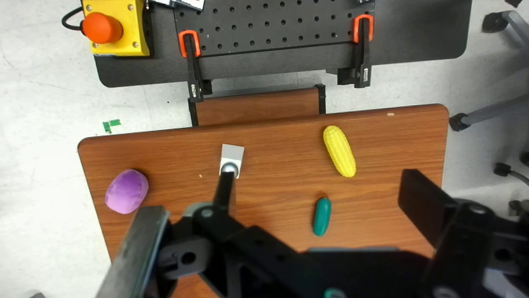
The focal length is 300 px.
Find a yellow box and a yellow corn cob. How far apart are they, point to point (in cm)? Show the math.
Yellow box: at (127, 17), depth ≈ 41.9 cm
Yellow corn cob: at (335, 139), depth ≈ 45.0 cm
Offset in the image plane ≈ 33.8 cm
Depth offset = 45.0 - 41.9 = 3.1 cm
Straight-line distance = √(offset in the image plane² + depth offset²) = √(33.8² + 3.1²) = 33.9 cm
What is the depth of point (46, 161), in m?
1.258
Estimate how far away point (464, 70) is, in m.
1.256
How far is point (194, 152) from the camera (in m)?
0.492
